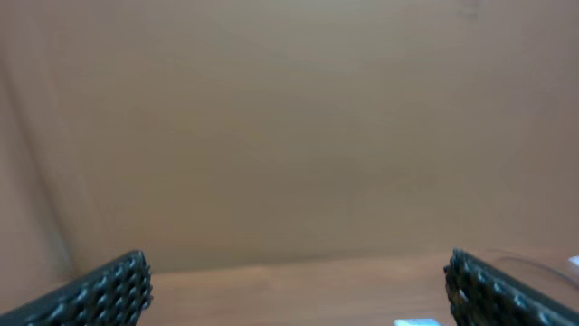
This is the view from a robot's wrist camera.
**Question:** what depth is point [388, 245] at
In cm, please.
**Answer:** Close to 71.5 centimeters.

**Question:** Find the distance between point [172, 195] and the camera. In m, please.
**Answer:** 0.653 meters or so.

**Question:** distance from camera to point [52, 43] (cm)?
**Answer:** 55.1 centimeters.

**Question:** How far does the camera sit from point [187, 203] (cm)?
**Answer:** Point [187, 203] sits about 66.0 centimeters away.

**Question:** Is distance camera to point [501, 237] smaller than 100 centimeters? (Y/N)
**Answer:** Y.

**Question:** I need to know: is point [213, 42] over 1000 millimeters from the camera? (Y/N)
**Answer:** N.

